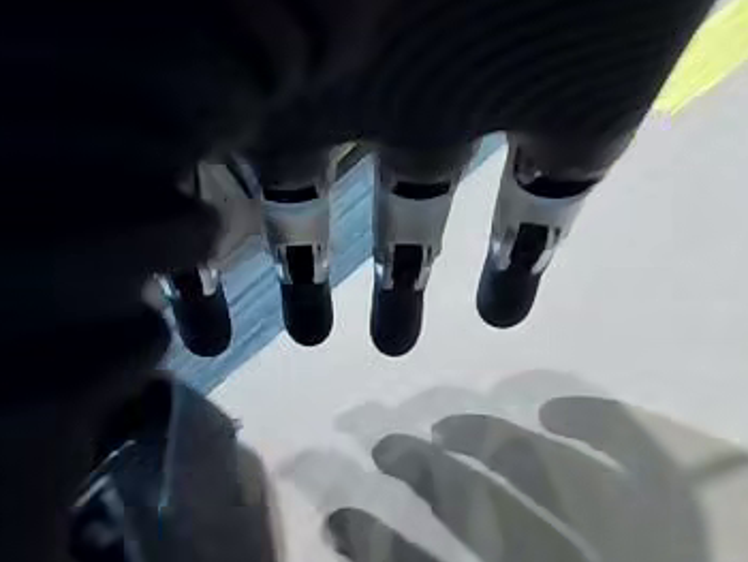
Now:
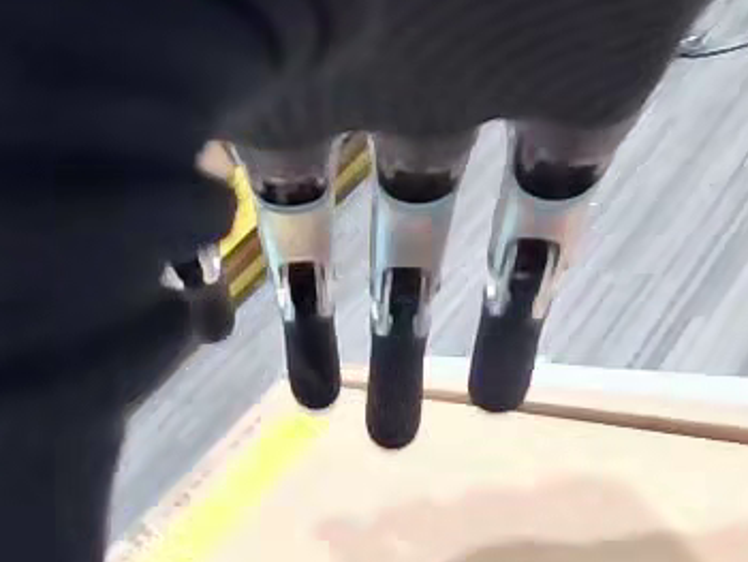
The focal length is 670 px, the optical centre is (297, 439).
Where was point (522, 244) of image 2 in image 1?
on the gripper
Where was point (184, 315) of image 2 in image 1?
on the gripper
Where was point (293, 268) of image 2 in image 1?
on the gripper
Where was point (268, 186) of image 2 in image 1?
on the gripper
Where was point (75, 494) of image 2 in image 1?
on the gripper
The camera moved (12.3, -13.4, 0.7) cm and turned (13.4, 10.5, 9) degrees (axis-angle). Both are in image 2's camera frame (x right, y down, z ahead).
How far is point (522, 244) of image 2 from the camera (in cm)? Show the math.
Match in image 1: it moves with the camera, so can't triangulate
Depth by eye ~ 12.0 cm
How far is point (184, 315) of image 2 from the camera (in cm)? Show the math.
Match in image 1: it moves with the camera, so can't triangulate
Depth by eye ~ 7.8 cm
